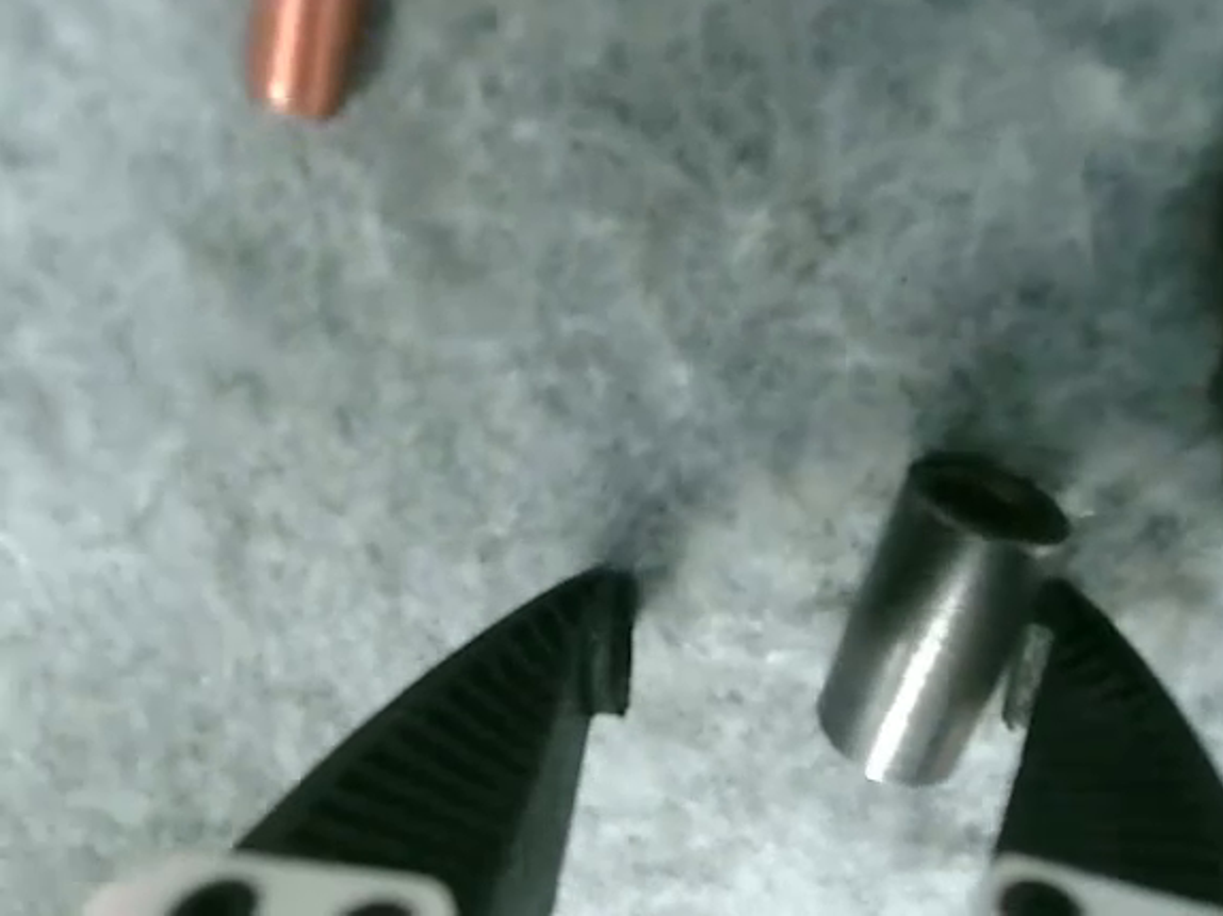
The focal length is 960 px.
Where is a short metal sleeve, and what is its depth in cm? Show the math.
Position in the image: (940, 616)
Endpoints: (889, 779), (1000, 468)
Apparent size = sqrt((1000 - 889)**2 + (779 - 468)**2) = 330 px
Real size ~ 3.5 cm
Depth = focal length * real size / apparent size = 960 * 3.5 / 330 = 10.2 cm
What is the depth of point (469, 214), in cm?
9.6
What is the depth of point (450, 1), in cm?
8.7
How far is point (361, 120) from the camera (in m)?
0.092
